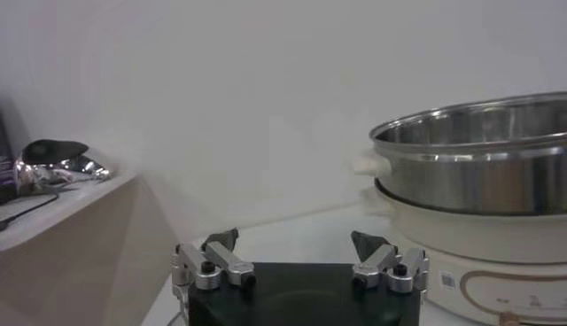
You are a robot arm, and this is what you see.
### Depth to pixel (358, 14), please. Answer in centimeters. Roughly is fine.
Maybe 64 cm.

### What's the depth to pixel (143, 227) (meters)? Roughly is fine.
0.75 m from the camera.

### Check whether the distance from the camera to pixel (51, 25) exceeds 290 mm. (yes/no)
Yes

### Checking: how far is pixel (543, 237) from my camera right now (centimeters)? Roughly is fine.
About 28 cm.

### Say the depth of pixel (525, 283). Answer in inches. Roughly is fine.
Its depth is about 12 in.

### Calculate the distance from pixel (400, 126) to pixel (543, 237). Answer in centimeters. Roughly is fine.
Around 25 cm, point to point.

